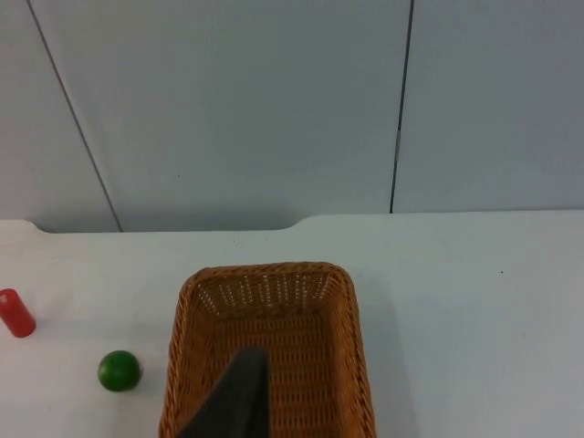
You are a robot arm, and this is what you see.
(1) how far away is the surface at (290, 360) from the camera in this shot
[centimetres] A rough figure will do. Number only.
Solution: 62
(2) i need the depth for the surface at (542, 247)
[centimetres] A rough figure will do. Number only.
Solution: 72
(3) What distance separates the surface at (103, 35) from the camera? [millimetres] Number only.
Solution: 612
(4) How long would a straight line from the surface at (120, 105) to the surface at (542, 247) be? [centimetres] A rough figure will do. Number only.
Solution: 56
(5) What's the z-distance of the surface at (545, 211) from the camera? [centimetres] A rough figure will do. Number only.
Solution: 77
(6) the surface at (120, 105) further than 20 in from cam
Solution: yes
